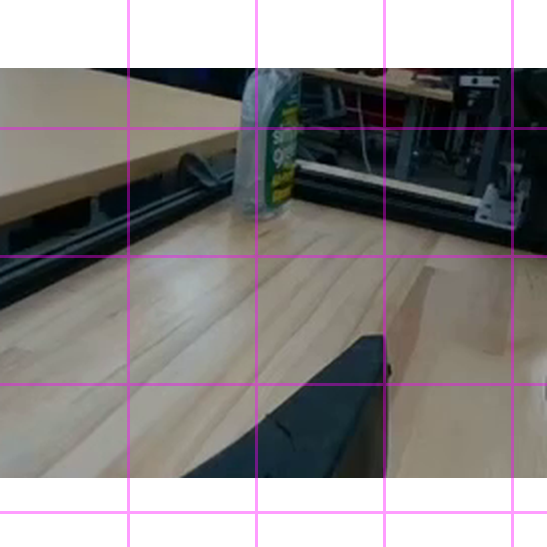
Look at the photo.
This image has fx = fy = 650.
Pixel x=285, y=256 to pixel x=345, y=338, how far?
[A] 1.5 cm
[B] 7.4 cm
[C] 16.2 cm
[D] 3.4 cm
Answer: [C]
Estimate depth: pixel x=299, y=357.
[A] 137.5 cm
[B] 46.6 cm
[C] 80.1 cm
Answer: [B]
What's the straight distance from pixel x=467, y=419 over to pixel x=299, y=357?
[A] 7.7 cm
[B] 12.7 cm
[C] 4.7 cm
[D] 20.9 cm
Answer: [B]
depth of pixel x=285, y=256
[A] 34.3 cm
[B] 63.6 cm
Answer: [B]
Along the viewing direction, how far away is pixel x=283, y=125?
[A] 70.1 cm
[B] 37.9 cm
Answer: [A]
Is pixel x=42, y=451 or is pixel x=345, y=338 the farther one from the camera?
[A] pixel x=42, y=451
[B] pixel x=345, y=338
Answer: [B]
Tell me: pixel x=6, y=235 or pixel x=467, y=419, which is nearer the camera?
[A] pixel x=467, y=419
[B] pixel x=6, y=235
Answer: [A]
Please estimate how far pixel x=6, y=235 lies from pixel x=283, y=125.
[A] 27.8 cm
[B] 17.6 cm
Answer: [A]
